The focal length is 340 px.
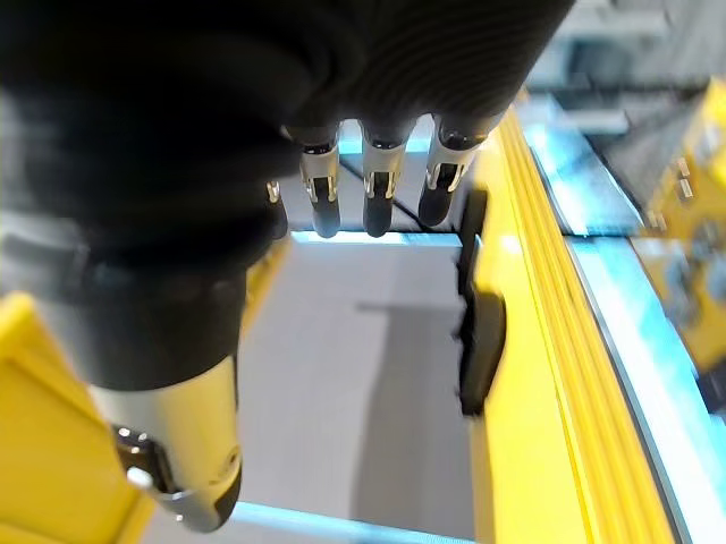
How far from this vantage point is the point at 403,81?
0.084 metres

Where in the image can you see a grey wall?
(374,387)

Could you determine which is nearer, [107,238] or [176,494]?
[107,238]

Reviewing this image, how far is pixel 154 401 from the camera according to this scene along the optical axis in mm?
89

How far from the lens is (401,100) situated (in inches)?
3.56

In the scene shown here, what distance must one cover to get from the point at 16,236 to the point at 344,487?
975mm

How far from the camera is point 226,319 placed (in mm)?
96

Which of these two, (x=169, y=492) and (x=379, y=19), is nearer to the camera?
(x=379, y=19)

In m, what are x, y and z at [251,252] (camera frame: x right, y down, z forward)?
(-0.021, -0.007, 0.072)

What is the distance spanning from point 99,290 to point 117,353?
2.2 centimetres

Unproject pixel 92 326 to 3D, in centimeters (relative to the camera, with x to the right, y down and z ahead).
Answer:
(-5.2, 0.8, 6.9)

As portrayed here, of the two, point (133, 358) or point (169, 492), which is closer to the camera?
point (133, 358)

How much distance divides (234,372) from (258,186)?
0.060 m

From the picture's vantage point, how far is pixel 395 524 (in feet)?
2.627

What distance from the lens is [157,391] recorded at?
0.293ft

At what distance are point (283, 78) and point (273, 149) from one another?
0.050ft

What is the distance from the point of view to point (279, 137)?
61 mm

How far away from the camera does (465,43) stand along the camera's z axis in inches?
3.03
